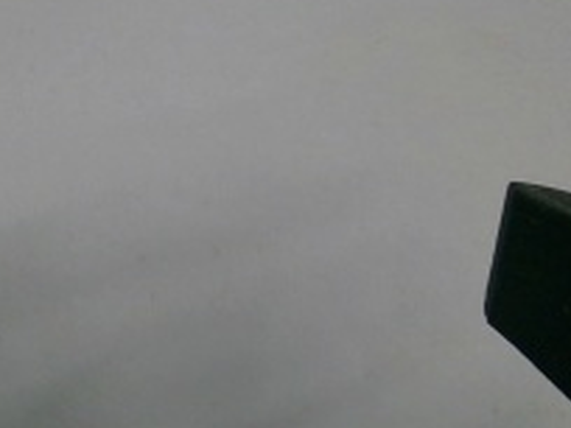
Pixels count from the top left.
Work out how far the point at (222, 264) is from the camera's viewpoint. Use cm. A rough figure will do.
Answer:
Its depth is about 14 centimeters.
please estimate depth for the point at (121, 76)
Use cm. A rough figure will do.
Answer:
Around 16 centimeters.
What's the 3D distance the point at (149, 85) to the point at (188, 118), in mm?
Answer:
Close to 16 millimeters.
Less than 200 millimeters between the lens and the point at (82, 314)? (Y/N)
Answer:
Y
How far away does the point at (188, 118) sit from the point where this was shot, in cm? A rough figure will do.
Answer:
Estimated at 16 centimeters.
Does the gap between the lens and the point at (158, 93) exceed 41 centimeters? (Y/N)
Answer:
N
